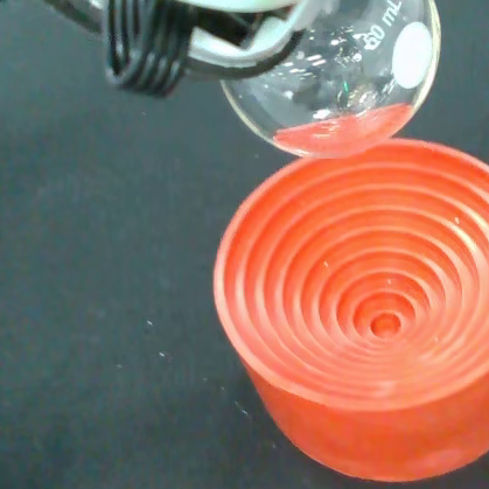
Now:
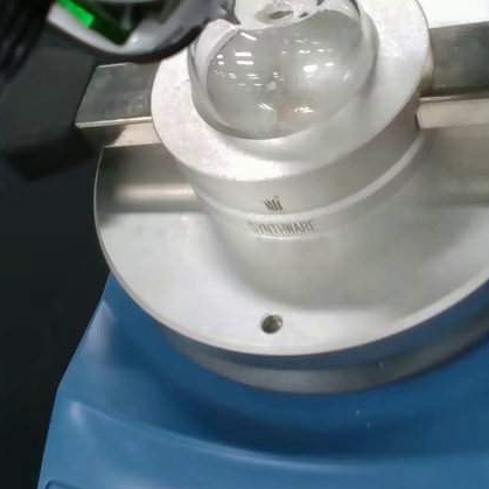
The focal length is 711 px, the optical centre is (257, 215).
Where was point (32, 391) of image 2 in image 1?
out of view
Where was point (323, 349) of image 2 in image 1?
out of view
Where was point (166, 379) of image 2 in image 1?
out of view
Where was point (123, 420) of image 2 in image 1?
out of view
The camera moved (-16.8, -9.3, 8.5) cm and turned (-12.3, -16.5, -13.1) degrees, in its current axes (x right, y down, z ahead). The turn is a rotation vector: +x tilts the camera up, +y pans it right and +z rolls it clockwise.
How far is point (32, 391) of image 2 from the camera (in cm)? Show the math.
Match in image 1: out of view, so can't triangulate
Depth ≈ 30.5 cm
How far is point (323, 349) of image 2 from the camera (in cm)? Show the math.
Match in image 1: out of view, so can't triangulate
Depth ≈ 17.8 cm
